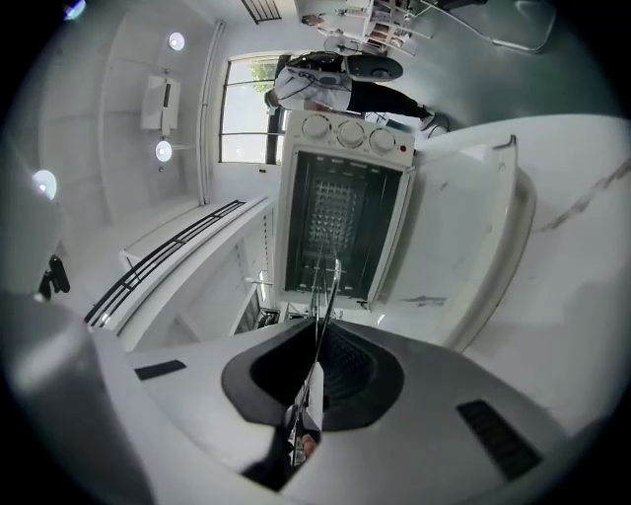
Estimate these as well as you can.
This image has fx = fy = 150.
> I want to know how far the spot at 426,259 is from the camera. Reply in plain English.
The camera sees the spot at 426,259 at a depth of 8.8 inches.
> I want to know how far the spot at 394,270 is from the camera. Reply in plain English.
The camera sees the spot at 394,270 at a depth of 12.7 inches.
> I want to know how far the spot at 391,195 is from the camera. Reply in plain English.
The camera sees the spot at 391,195 at a depth of 12.2 inches.
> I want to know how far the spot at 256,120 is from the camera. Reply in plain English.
The camera sees the spot at 256,120 at a depth of 134.5 inches.
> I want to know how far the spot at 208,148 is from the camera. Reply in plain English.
The camera sees the spot at 208,148 at a depth of 142.1 inches.
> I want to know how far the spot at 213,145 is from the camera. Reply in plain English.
The camera sees the spot at 213,145 at a depth of 141.9 inches.
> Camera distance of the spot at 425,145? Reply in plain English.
The range from the camera to the spot at 425,145 is 9.1 inches.
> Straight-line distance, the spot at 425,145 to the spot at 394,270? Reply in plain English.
Straight-line distance, the spot at 425,145 to the spot at 394,270: 11.0 inches.
